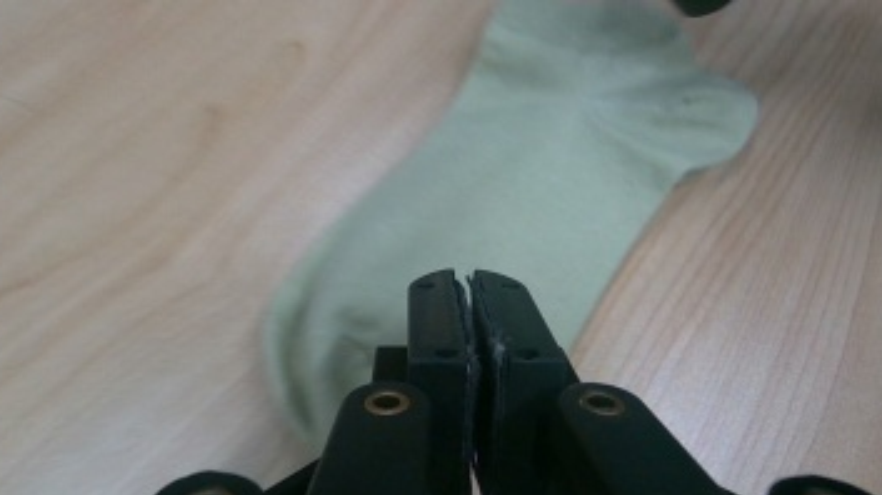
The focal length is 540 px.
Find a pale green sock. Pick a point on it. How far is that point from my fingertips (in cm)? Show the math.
Where the fingertips would meet: at (458, 336), depth ≈ 11.4 cm
Pale green sock: at (590, 113), depth ≈ 19.9 cm
Ahead = object depth - fingertip depth = 19.9 - 11.4 = 8.5 cm
Right of the fingertips ≈ 5.6 cm
Down from the fingertips ≈ -7.6 cm
Total distance = √(ahead² + right² + down²) = √(8.5² + 5.6² + (-7.6)²) = 12.7 cm
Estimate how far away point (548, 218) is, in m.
0.178
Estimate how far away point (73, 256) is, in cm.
16.5
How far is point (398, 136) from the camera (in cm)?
19.0
